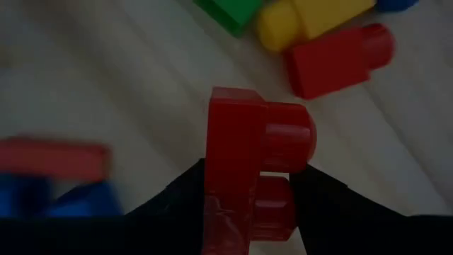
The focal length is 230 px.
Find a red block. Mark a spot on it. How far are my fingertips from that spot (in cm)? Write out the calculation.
Where the fingertips would meet: at (251, 168), depth ≈ 10.9 cm
Red block: at (330, 64), depth ≈ 13.0 cm
Forward = object depth - fingertip depth = 13.0 - 10.9 = 2.1 cm
Right of the fingertips ≈ 4.7 cm
Down from the fingertips ≈ -5.5 cm
Distance = sqrt(forward^2 + right^2 + down^2) = sqrt(2.1^2 + 4.7^2 + (-5.5)^2) = 7.5 cm
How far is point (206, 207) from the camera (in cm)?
7.7
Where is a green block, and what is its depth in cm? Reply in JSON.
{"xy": [231, 13], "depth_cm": 12.4}
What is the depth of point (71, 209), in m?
0.158
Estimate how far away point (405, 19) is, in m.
0.151
